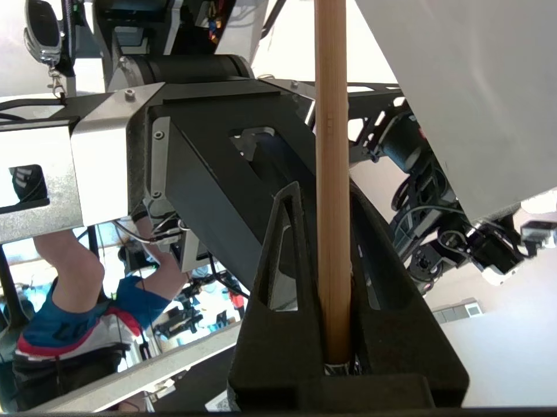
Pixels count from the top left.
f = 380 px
Is the spot at pixel (227, 208) further back in the scene than the spot at pixel (552, 326)?
nope
Depth check: is the spot at pixel (89, 152) in front of the spot at pixel (548, 158) from the camera's point of view?
nope
Range to the spot at pixel (69, 253)?
117.5 centimeters
Depth to the spot at pixel (289, 57), please.
128.7 centimeters
